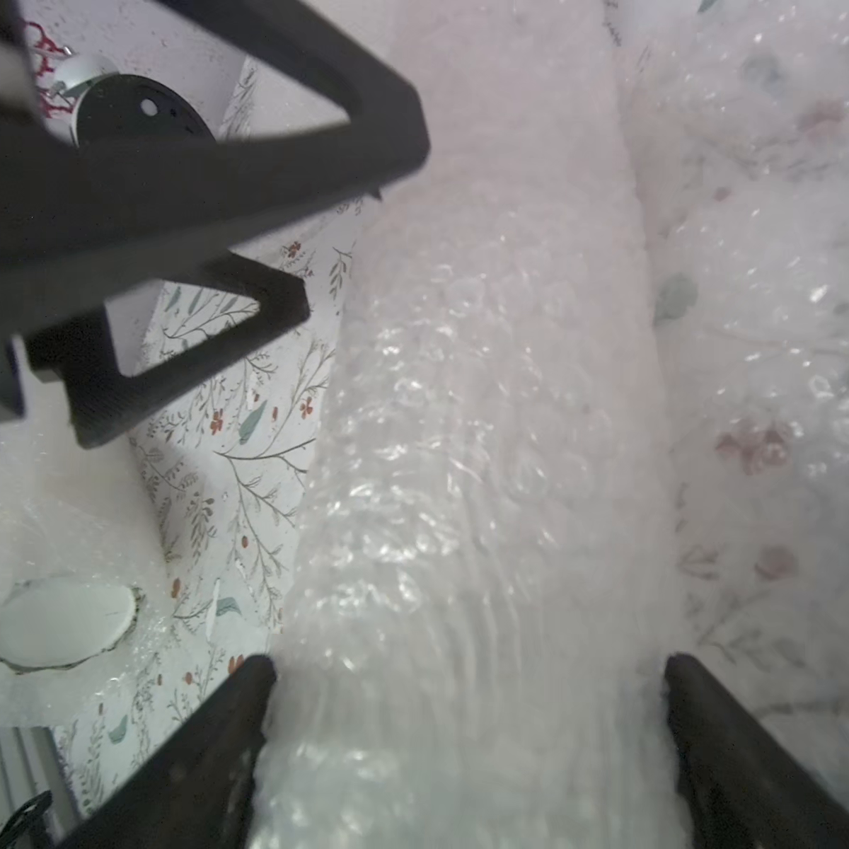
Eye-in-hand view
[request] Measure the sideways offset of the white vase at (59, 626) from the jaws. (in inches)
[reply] 9.6 inches to the left.
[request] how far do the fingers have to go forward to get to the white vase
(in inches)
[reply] Approximately 5.3 inches.
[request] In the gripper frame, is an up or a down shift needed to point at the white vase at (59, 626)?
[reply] Down.
